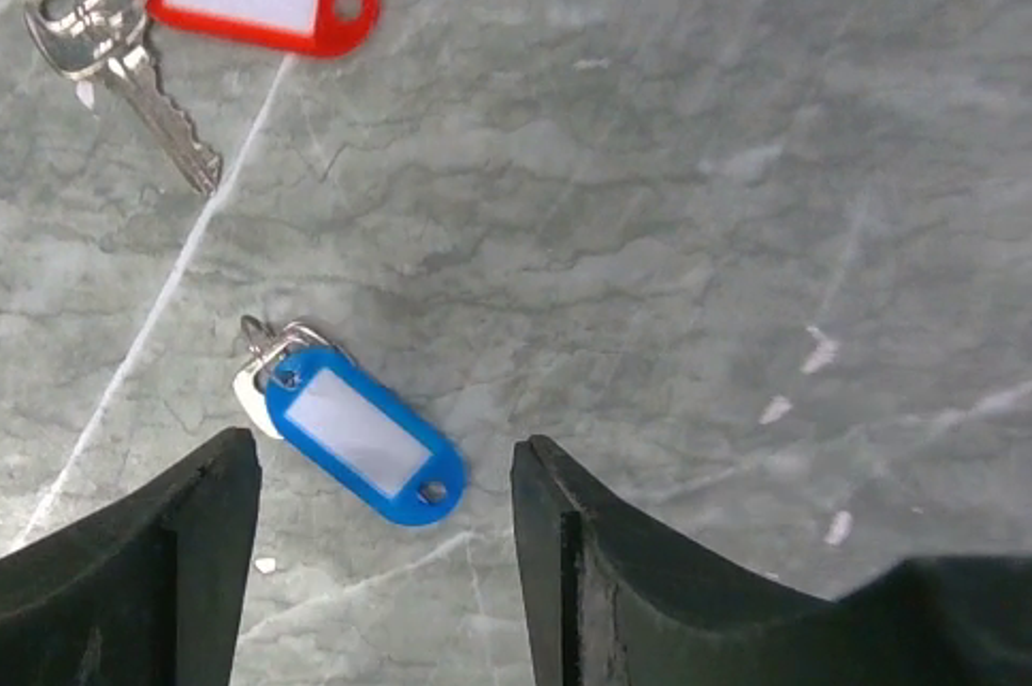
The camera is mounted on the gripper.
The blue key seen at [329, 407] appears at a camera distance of 17.9cm.
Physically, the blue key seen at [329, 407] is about 4.9cm in length.
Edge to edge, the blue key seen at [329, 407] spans 2.2cm.
